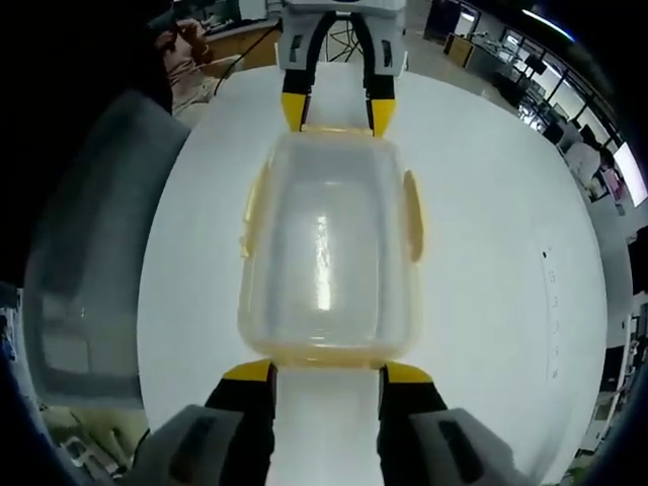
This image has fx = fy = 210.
How much distance separates the camera from the surface at (398, 252)?
A: 11.1 centimeters B: 36.2 centimeters C: 6.2 centimeters D: 20.1 centimeters
Answer:
D: 20.1 centimeters
Which is at a greater distance from the camera, the surface at (429, 139) or the surface at (232, 358)?
A: the surface at (429, 139) B: the surface at (232, 358)
Answer:
A: the surface at (429, 139)
depth from camera for the surface at (472, 205)
A: 7.4 centimeters B: 13.0 centimeters C: 22.7 centimeters
Answer:
C: 22.7 centimeters
How much deeper does the surface at (263, 115) sit in the image than the surface at (348, 234)?
A: 12.3 centimeters B: 8.7 centimeters C: 6.2 centimeters D: 4.4 centimeters
Answer:
C: 6.2 centimeters
How far back from the lens is the surface at (223, 138)?
A: 11.8 centimeters B: 25.3 centimeters
Answer:
B: 25.3 centimeters
how far is it the surface at (263, 115) to the surface at (472, 205)
A: 101.6 centimeters B: 58.0 centimeters C: 18.9 centimeters D: 33.1 centimeters
Answer:
D: 33.1 centimeters
